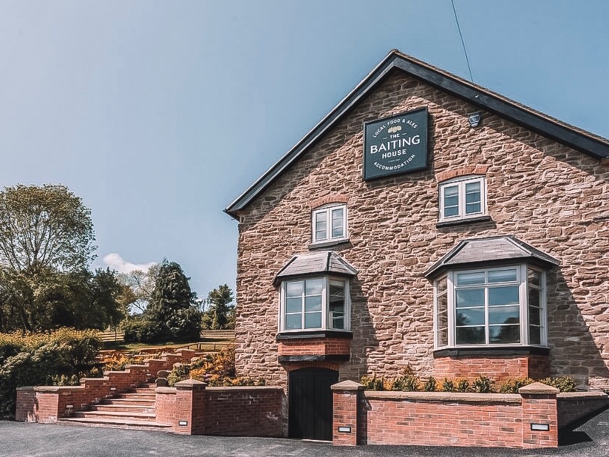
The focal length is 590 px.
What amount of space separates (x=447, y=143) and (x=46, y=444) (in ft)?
43.7

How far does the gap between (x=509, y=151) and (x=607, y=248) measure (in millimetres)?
3605

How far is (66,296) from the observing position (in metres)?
40.4

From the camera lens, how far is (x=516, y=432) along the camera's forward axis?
1176 centimetres

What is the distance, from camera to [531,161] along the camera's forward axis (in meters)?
16.0

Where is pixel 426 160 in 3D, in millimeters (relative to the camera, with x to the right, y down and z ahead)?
(3583, -1993, 17501)

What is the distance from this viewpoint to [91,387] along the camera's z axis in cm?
1963

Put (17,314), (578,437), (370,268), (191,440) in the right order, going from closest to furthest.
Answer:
(578,437), (191,440), (370,268), (17,314)

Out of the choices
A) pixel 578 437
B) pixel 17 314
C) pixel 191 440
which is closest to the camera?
pixel 578 437

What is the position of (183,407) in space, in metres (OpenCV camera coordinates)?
(-3.17, 4.68, 15.50)

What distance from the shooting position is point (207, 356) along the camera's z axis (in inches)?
867

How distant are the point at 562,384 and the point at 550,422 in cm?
304

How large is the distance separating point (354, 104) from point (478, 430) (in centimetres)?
1077

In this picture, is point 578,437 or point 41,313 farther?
point 41,313

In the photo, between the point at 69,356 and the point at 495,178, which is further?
the point at 69,356

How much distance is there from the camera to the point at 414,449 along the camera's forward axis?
12.3 metres

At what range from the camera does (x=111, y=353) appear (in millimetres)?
28639

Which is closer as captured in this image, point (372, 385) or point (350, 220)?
point (372, 385)

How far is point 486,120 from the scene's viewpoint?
1687 centimetres

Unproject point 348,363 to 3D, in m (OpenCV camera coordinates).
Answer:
(1.31, 4.01, 17.65)

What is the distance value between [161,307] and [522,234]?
111 ft

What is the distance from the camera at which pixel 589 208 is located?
15.0 metres

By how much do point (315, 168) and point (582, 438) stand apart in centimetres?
1134
